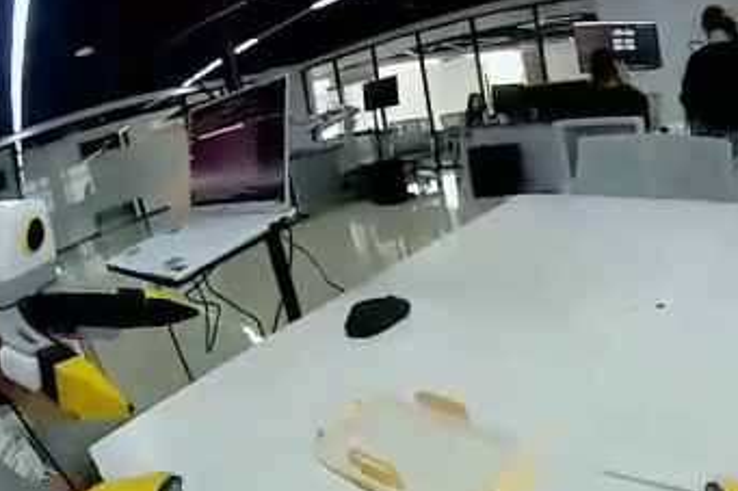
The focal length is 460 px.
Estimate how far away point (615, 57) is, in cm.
213.3
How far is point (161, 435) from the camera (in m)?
0.440
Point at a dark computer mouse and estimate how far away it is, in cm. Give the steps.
Location: (371, 316)
Edges: (347, 316), (405, 316)
Size in pixels = 405 − 347 = 58 px
Actual size ≈ 8.3 cm
Distance from the camera = focal length × actual size / size in pixels = 460 × 8.3 / 58 = 65.8 cm
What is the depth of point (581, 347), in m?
0.509
